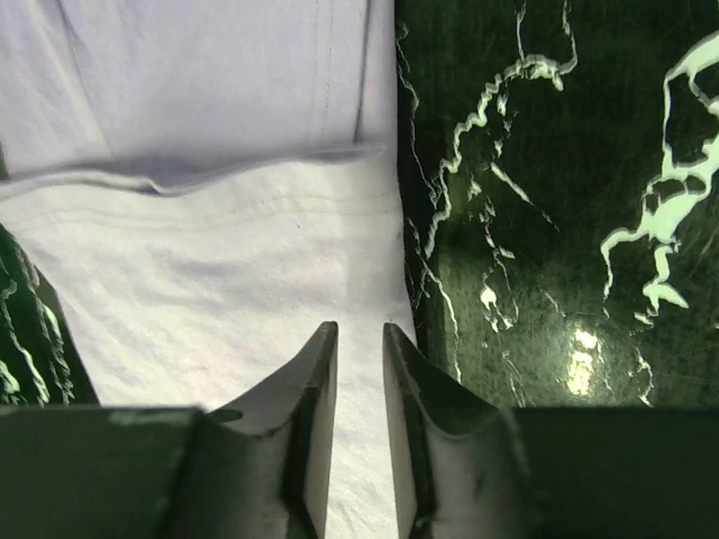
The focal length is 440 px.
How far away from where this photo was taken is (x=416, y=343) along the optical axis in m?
0.190

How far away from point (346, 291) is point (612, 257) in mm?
97

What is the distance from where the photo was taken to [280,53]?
0.528 ft

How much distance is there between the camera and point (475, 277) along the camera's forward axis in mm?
170

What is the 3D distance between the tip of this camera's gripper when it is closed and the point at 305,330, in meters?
0.050

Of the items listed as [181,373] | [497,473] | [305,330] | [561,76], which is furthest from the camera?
[181,373]

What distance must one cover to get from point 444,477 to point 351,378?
0.145 m

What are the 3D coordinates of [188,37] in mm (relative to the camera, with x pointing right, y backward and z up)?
(-71, -175, 95)

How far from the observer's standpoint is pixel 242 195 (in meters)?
0.182

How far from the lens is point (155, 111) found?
195 millimetres

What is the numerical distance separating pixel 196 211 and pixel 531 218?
14.0 centimetres

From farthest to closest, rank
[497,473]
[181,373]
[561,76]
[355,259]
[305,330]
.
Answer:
[181,373], [305,330], [355,259], [561,76], [497,473]

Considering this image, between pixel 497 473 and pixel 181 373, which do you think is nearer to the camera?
pixel 497 473

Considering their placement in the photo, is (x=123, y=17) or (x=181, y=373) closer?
(x=123, y=17)

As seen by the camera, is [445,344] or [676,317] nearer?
[676,317]

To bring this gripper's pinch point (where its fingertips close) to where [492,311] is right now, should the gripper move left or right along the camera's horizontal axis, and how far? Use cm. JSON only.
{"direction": "right", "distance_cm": 5.2}

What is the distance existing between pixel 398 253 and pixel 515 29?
8.3cm

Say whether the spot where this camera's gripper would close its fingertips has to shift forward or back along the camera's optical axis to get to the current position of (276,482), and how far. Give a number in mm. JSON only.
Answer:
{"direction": "back", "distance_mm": 96}

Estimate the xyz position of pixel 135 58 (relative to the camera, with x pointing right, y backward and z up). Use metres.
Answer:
(-0.100, -0.190, 0.094)

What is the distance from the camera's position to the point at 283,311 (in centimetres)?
19.4

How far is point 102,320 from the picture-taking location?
0.253 m

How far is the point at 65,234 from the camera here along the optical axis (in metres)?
0.235

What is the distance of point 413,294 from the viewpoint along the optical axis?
0.185 metres

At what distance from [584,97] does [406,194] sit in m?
0.067

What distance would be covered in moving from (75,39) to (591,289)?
0.801ft

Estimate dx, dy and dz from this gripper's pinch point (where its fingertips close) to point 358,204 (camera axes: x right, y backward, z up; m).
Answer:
(0.000, -0.014, 0.045)

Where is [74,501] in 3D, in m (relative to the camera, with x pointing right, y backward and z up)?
(-0.020, -0.030, -0.016)
